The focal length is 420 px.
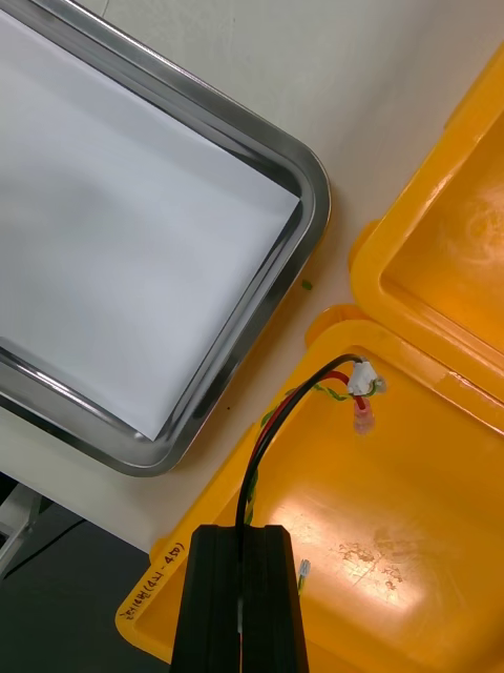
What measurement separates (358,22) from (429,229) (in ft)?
0.412

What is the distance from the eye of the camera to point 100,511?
36.5 cm

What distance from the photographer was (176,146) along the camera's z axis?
0.259 m

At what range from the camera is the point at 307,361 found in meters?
0.228

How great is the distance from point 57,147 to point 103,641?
1.061 meters

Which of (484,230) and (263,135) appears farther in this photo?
(484,230)

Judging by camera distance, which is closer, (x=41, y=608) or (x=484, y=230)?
(x=484, y=230)

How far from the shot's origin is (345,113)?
0.247 m

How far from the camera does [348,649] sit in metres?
0.375

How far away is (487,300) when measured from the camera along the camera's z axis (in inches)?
10.62

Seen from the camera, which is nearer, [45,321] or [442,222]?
[442,222]

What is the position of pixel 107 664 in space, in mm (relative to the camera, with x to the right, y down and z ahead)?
(-314, 759, 948)

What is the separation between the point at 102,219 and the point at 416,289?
215 millimetres

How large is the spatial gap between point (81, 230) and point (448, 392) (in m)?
0.253

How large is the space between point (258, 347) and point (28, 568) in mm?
868

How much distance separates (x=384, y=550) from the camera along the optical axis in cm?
34.0

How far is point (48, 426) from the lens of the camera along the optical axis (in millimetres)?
306

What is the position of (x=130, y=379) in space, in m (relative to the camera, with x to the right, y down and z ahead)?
(-0.086, 0.033, 0.316)

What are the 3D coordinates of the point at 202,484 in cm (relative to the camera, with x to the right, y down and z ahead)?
(-3.4, 12.2, 34.1)

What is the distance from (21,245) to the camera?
0.292 m

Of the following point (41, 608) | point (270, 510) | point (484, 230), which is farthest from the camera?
point (41, 608)

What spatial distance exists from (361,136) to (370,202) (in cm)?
3.9

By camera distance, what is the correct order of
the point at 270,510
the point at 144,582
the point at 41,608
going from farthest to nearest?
1. the point at 41,608
2. the point at 270,510
3. the point at 144,582
